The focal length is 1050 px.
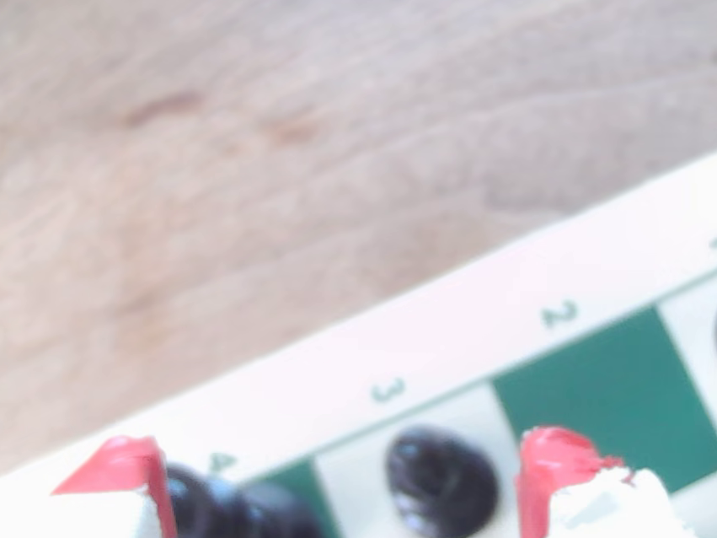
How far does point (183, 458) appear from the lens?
0.213 metres

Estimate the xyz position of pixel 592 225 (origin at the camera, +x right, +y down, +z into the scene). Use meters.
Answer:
(0.048, -0.009, 0.213)

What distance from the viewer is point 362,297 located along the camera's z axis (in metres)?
0.219

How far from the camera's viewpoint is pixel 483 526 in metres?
0.194

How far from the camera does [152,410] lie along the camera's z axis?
0.218 meters

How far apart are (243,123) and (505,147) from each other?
6.2cm

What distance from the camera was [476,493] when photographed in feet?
0.596

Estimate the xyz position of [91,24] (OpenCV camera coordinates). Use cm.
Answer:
(-7.3, -6.6, 26.8)

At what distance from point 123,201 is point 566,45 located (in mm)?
110

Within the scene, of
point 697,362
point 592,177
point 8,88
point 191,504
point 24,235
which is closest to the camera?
point 191,504

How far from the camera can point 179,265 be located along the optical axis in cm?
23.2

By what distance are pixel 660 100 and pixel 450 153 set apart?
0.159 ft

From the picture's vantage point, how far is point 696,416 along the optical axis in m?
0.192

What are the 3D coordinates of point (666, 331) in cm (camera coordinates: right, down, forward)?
(6.1, 1.3, 20.0)

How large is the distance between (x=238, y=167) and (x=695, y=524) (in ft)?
0.421

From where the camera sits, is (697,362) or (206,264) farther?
(206,264)

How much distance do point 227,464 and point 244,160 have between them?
0.071 metres

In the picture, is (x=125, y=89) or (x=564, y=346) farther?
(x=125, y=89)

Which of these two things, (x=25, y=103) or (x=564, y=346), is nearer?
(x=564, y=346)

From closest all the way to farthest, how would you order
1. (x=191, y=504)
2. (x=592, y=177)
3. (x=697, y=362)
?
1. (x=191, y=504)
2. (x=697, y=362)
3. (x=592, y=177)

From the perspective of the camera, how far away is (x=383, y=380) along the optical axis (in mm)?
210

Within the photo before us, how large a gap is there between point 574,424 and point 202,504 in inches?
3.06

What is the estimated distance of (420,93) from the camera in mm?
236
